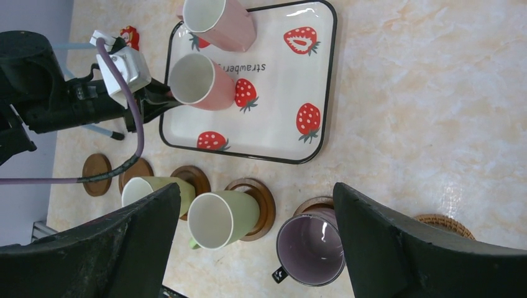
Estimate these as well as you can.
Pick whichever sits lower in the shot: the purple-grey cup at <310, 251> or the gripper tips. The purple-grey cup at <310, 251>.
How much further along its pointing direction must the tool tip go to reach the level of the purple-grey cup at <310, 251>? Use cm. About 6.5 centimetres.
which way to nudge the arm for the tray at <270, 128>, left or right Right.
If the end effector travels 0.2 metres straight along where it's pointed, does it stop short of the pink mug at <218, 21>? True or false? True.
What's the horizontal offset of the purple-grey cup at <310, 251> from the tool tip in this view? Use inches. Right 3.0 inches.
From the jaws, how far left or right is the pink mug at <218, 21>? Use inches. Left 2.4 inches.
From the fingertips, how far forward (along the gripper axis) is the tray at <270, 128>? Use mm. About 251 millimetres.
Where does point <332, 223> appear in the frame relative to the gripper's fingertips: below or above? Below.
